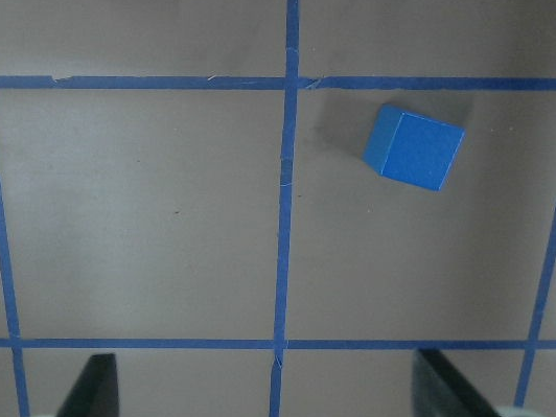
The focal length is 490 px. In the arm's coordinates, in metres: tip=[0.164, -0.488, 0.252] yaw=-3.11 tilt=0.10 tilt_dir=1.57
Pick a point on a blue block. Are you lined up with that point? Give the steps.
Blue block: at (413, 147)
Spot straight below the gripper: (240, 191)
Offset right in the image: about 0.123 m
Offset up in the image: about 0.041 m
Image right, in the arm's axes = (cos(yaw), sin(yaw)) = (cos(-3.11), sin(-3.11)) = (-1.000, -0.032)
Image up, in the arm's axes = (-sin(yaw), cos(yaw)) = (0.032, -1.000)
Move = offset right * image right + offset up * image up = 0.123 * (-1.000, -0.032) + 0.041 * (0.032, -1.000) = (-0.122, -0.045) m
Goal = tip + move = (0.164, -0.488) + (-0.122, -0.045) = (0.042, -0.533) m
Length of the move = sqrt((-0.122)^2 + (-0.045)^2) = 0.130 m
Lined up (within 0.02 m)? 0.130 >= 0.02, so no
